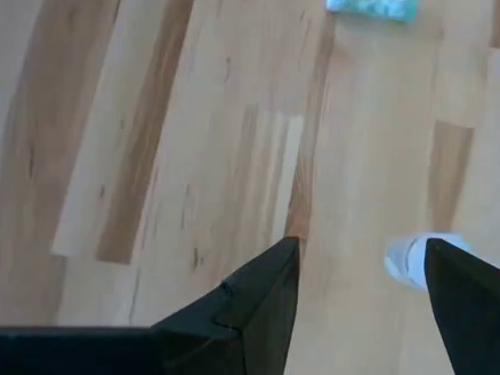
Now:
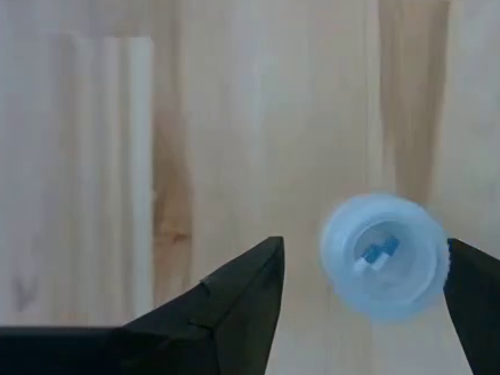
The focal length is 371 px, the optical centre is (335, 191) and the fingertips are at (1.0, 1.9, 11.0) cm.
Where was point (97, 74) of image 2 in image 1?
[268, 133]
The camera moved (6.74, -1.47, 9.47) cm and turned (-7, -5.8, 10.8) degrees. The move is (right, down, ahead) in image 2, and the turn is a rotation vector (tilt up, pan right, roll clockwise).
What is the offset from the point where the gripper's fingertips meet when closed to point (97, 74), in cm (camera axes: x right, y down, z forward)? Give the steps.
Match in image 1: (268, 133)
Lens distortion: small
With the camera's turn undone = (268, 133) rotated by (7, 5.8, -10.8) degrees = (291, 97)
Shift in x = 291 − 97 = 194 px
Pixels from centre = 291 − 335 = -44 px
Depth = (focal length × move right − pixels from centre × move ahead) / shift = (371 × 6.74 − (-44) × 9.47) / 194 = (2500.54 − (-416.68)) / 194 = 2917.22 / 194 = 15.0 cm
Right of the camera = (x − centre x) × depth / focal length = (97 − 335) × 15.0 / 371 = -9.6 cm
Down from the camera = (y − centre y) × depth / focal length = (74 − 191) × 15.0 / 371 = -4.7 cm
From the fingertips = (right, down, depth) − fingertips = (-9.6, -4.7, 15.0) − (1.0, 1.9, 11.0) = (-10.6, -6.6, 4.0) cm
If I closed now, would that point be between the fingertips? no
